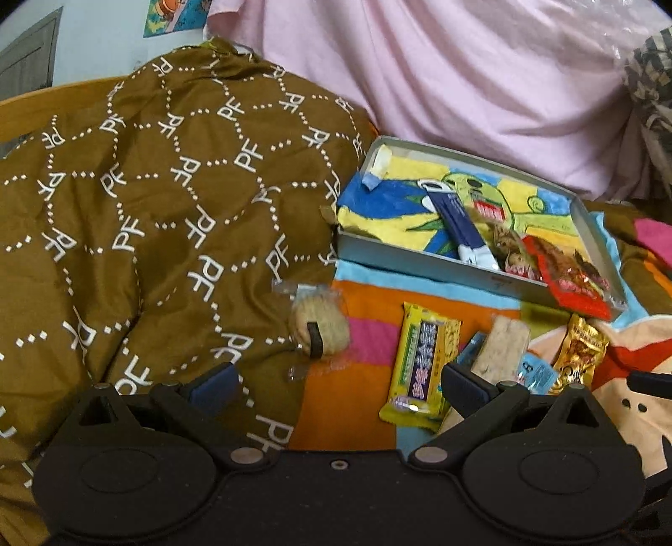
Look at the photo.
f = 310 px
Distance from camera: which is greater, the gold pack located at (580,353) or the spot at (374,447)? the gold pack located at (580,353)
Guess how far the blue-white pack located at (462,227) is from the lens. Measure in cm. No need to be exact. 34 cm
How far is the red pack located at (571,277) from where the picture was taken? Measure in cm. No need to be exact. 27 cm
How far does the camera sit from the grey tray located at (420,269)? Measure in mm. 301 mm
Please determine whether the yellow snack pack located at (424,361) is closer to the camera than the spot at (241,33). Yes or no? yes
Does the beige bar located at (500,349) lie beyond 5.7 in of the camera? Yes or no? yes
